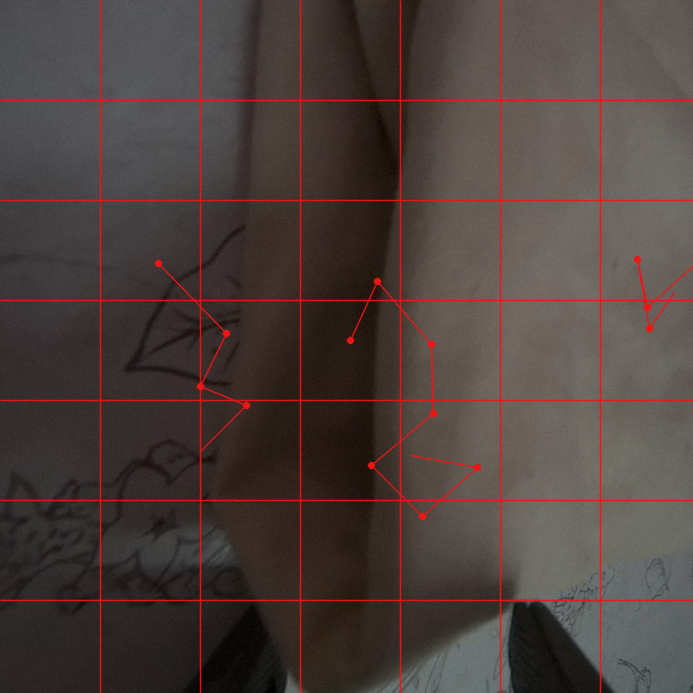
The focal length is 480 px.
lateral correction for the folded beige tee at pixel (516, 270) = right
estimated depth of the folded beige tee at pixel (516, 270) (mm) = 85
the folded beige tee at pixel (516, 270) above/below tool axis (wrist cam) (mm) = up 62
